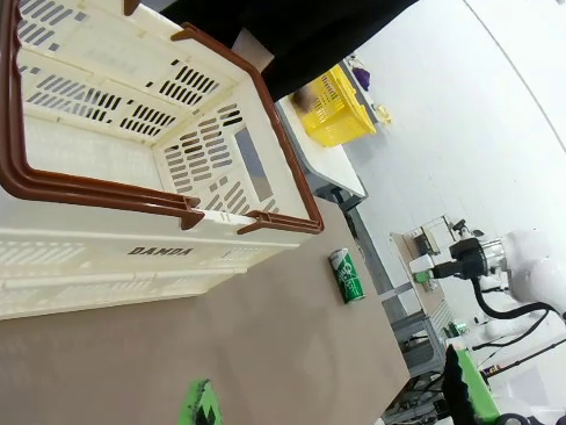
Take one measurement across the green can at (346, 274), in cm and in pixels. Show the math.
True size ≈ 13.3 cm
Endpoints: (337, 249), (355, 299)
Size in the image = √((355 − 337)² + (299 − 249)²) = 53 px
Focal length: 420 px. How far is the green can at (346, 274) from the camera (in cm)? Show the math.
Depth = focal length × true size ÷ size in the image = 420 × 13.3 ÷ 53 = 105.4 cm
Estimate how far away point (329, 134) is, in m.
1.635
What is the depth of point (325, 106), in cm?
157.0
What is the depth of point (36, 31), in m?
0.295
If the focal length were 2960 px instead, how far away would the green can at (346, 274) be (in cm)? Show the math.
Depth = focal length × true size ÷ size in the image = 2960 × 13.3 ÷ 53 = 742.8 cm
